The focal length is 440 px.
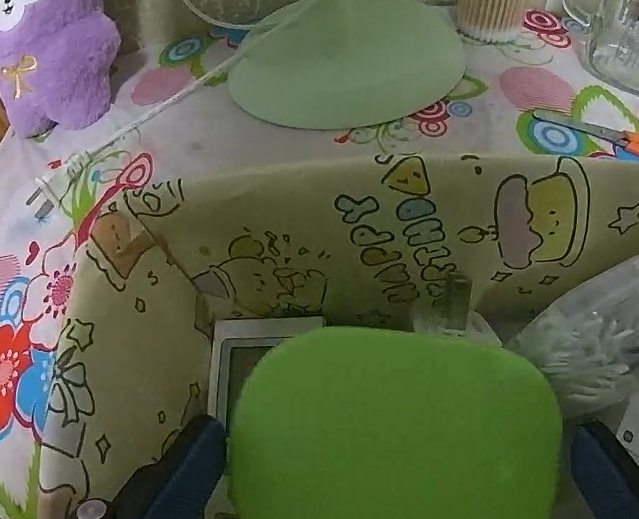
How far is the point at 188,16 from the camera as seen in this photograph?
1.170ft

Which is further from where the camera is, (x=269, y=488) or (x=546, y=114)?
(x=546, y=114)

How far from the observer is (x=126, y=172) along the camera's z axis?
27.7 centimetres

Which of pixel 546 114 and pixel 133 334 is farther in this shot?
pixel 546 114

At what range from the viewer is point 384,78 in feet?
0.866

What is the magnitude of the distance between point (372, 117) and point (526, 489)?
22.5 cm

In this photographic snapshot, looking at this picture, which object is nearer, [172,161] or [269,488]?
[269,488]

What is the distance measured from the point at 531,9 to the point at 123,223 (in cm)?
40.1

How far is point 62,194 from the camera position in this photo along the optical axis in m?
0.280

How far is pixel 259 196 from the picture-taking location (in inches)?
4.65

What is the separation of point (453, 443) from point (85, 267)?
10.8cm

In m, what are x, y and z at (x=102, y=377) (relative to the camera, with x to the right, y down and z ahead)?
(-0.060, 0.030, 0.105)

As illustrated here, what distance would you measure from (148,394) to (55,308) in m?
0.152

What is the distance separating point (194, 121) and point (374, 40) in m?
0.136

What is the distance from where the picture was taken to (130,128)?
0.303 m

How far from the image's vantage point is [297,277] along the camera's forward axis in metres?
0.146

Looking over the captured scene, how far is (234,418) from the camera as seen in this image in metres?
0.112

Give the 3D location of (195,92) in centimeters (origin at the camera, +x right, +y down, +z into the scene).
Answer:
(-9.9, -12.9, 31.3)

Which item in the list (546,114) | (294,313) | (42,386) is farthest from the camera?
(546,114)

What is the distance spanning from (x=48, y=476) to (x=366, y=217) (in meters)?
0.108

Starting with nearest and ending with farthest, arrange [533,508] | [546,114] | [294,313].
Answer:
1. [533,508]
2. [294,313]
3. [546,114]

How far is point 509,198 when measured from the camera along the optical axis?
113mm

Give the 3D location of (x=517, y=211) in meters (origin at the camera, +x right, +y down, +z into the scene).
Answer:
(0.056, -0.015, 0.116)
